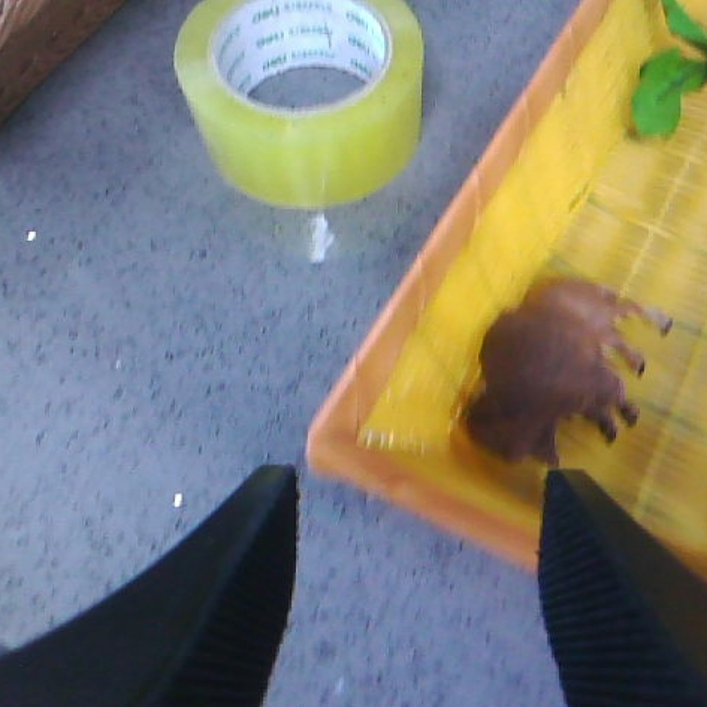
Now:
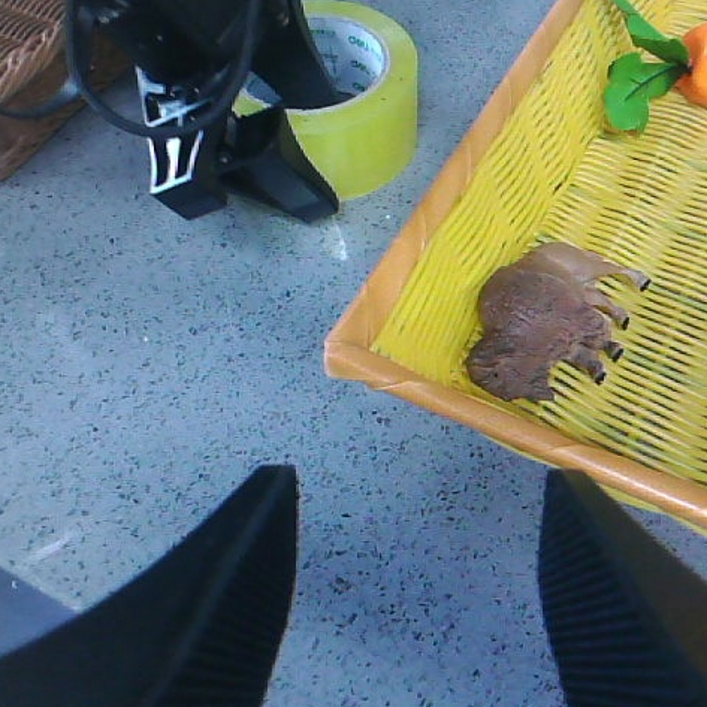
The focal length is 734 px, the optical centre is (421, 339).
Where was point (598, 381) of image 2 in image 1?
[609, 439]
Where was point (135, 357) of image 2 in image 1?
[106, 386]
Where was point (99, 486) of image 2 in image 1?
[69, 535]
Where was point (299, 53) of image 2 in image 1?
moved
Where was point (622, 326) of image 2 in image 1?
[638, 373]
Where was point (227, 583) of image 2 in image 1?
on the gripper
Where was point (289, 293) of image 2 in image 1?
[274, 314]
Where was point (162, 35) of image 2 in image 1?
moved
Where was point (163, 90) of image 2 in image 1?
moved
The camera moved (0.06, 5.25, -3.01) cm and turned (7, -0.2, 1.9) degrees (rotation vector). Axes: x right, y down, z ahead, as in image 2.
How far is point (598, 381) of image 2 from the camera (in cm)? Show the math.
Match in image 1: (609, 439)
Lens distortion: small
Corrected for the turn = (609, 439) rotated by (-7, 0.2, -1.9) degrees = (621, 526)
Shift in y = 526 − 381 = 145 px
Pixels from centre = 526 − 339 = 187 px
Depth = (focal length × move down − pixels from centre × move ahead) ÷ shift = (734 × 5.25 − 187 × (-3.01)) ÷ 145 = (3853.5 − (-562.87)) ÷ 145 = 4416.37 ÷ 145 = 30.5 cm
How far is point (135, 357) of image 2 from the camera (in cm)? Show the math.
Match in image 1: (106, 386)
Lens distortion: small
Corrected for the turn = (106, 386) rotated by (-7, 0.2, -1.9) degrees = (107, 488)
Shift in y = 488 − 357 = 131 px
Pixels from centre = 488 − 339 = 149 px
Depth = (focal length × move down − pixels from centre × move ahead) ÷ shift = (734 × 5.25 − 149 × (-3.01)) ÷ 131 = (3853.5 − (-448.49)) ÷ 131 = 4301.99 ÷ 131 = 32.8 cm
